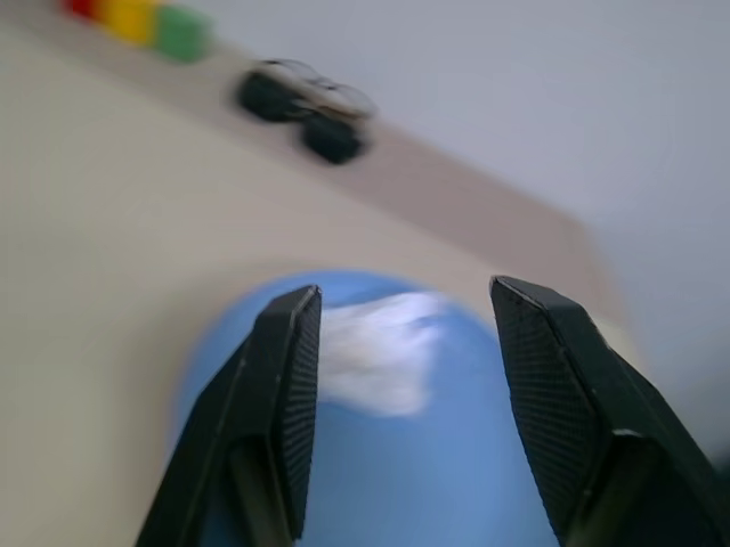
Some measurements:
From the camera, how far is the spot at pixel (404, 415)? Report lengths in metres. Around 0.24 metres.
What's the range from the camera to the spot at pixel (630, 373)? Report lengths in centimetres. Around 6 centimetres.
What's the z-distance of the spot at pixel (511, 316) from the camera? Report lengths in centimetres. Around 9 centimetres.
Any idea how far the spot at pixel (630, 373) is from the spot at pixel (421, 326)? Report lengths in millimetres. Around 224 millimetres.
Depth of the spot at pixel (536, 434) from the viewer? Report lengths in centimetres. Around 8 centimetres.
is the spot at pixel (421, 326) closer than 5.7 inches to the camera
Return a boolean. False
